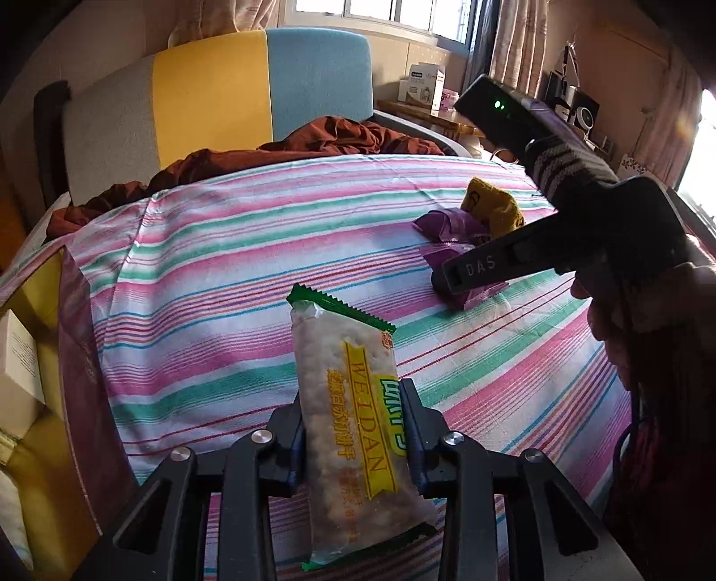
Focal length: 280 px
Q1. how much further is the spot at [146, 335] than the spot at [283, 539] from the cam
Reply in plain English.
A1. Just about 6.9cm.

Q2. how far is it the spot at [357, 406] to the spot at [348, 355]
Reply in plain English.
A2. approx 2.1cm

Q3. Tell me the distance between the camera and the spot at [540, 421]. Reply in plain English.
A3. Somewhere near 13.5cm.

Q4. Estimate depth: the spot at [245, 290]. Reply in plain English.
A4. Around 18.7cm.

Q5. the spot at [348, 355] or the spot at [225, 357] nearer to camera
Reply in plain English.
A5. I'd say the spot at [348, 355].

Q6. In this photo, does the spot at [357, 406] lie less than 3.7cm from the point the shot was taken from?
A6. No.

